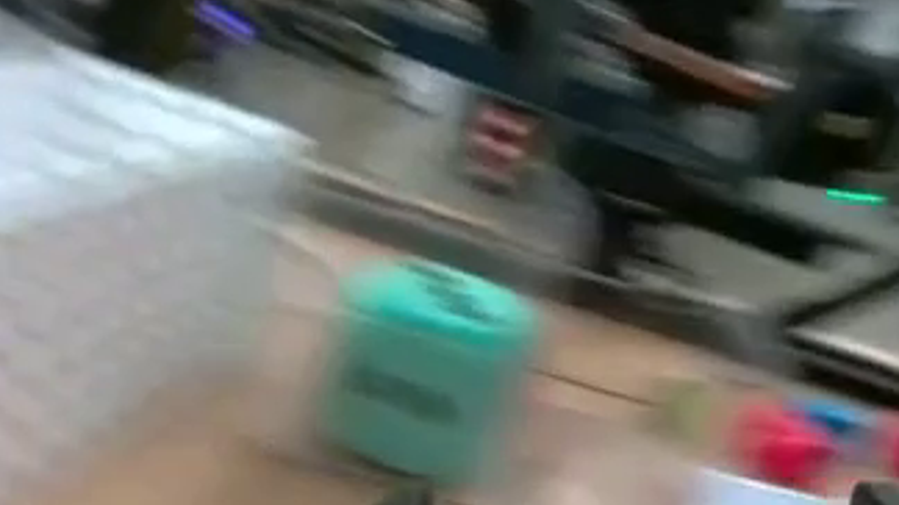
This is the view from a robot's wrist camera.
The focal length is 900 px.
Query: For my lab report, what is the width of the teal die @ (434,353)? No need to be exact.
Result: approx. 9 cm
